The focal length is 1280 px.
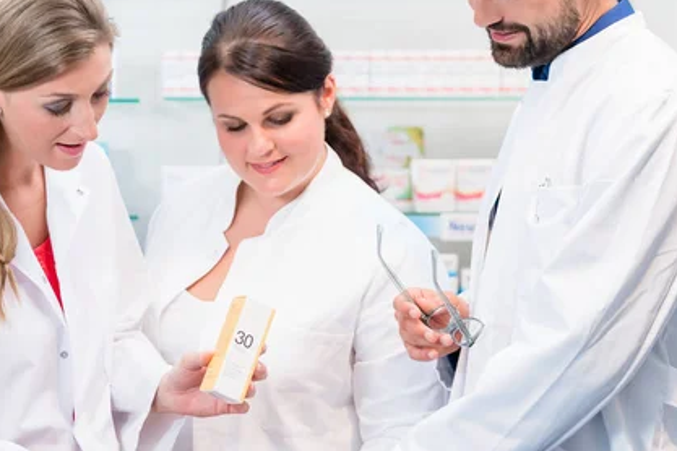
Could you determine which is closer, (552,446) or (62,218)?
(552,446)

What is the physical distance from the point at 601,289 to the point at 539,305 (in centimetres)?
11

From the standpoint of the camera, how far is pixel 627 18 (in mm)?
2222

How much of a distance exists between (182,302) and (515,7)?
947 mm

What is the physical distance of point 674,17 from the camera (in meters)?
4.51

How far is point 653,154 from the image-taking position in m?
2.00

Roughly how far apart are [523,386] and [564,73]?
58 cm

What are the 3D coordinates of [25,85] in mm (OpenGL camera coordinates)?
(-560, 251, -2271)

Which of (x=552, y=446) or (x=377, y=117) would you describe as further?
(x=377, y=117)

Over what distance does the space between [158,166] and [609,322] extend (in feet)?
8.83

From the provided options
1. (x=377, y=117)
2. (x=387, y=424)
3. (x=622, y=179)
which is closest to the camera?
(x=622, y=179)

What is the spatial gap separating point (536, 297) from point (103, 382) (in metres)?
0.90

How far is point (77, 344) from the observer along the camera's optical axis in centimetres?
242

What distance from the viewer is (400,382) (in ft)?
8.22

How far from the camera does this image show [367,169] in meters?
2.96

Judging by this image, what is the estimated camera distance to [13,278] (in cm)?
236

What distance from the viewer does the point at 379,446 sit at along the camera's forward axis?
7.99ft

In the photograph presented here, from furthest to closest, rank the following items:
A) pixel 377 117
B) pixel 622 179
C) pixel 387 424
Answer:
1. pixel 377 117
2. pixel 387 424
3. pixel 622 179

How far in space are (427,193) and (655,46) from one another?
2163mm

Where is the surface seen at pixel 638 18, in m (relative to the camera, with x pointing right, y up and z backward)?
(0.52, 0.36, -2.25)

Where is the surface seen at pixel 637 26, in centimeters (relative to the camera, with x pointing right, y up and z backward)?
(51, 34, -221)

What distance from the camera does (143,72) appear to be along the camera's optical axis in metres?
4.43
